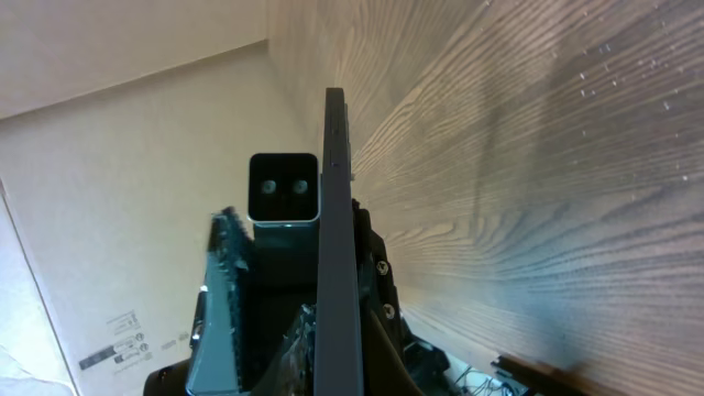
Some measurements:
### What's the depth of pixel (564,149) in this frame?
about 0.258 m

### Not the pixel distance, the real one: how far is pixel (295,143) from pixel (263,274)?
about 0.772 m

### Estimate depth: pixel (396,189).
about 0.561 m

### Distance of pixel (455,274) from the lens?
about 0.506 m

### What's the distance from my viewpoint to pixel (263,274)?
about 0.172 m

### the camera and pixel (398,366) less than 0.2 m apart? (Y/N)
Y

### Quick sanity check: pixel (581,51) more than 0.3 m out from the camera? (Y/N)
N

